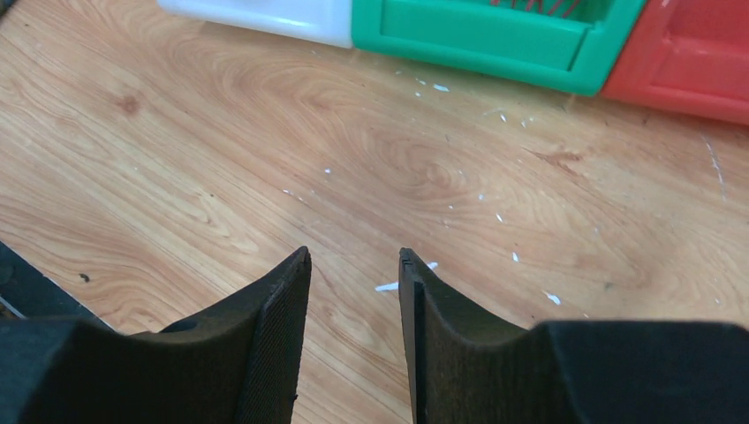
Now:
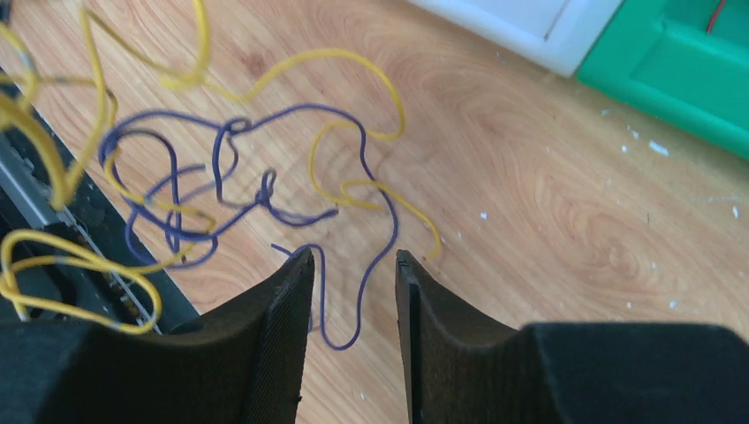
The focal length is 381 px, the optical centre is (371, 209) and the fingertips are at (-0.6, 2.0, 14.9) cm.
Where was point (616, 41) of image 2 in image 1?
[361, 12]
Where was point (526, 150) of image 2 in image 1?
[349, 114]
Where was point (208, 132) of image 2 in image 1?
[96, 166]
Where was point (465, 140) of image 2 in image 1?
[302, 119]
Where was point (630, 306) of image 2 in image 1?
[452, 208]
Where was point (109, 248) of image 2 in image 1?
[19, 302]
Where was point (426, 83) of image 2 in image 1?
[264, 85]
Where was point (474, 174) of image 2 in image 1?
[314, 142]
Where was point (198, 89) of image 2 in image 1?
[82, 134]
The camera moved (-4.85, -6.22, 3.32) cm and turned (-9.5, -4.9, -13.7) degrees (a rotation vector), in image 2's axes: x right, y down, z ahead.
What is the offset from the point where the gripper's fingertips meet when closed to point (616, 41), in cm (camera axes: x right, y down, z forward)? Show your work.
In image 1: (361, 12)
Lens distortion: small
With the camera's turn undone = (361, 12) rotated by (9.5, 4.9, 13.7) degrees = (455, -70)
Shift in x = 455 - 616 = -161 px
Pixels from centre = 455 - 371 = 84 px
Depth = (focal length * move right - pixels from centre * move ahead) / shift = (381 * (-4.85) - 84 * 3.32) / (-161) = (-1847.85 - 278.88) / (-161) = -2126.73 / (-161) = 13.2 cm
Right of the camera = (x - centre x) * depth / focal length = (616 - 371) * 13.2 / 381 = 8.5 cm
Down from the camera = (y - centre y) * depth / focal length = (41 - 209) * 13.2 / 381 = -5.8 cm
From the fingertips = (right, down, depth) - fingertips = (8.5, -5.8, 13.2) - (-0.6, 2.0, 14.9) = (9.1, -7.8, -1.7) cm
Between the fingers? no
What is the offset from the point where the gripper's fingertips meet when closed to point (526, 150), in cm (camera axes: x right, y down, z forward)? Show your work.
In image 1: (349, 114)
Lens distortion: small
With the camera's turn undone = (349, 114) rotated by (9.5, 4.9, 13.7) degrees = (413, 45)
Shift in x = 413 - 526 = -113 px
Pixels from centre = 413 - 371 = 42 px
Depth = (focal length * move right - pixels from centre * move ahead) / shift = (381 * (-4.85) - 42 * 3.32) / (-113) = (-1847.85 - 139.44) / (-113) = -1987.29 / (-113) = 17.6 cm
Right of the camera = (x - centre x) * depth / focal length = (526 - 371) * 17.6 / 381 = 7.2 cm
Down from the camera = (y - centre y) * depth / focal length = (150 - 209) * 17.6 / 381 = -2.7 cm
From the fingertips = (right, down, depth) - fingertips = (7.2, -2.7, 17.6) - (-0.6, 2.0, 14.9) = (7.8, -4.7, 2.7) cm
Between the fingers? no
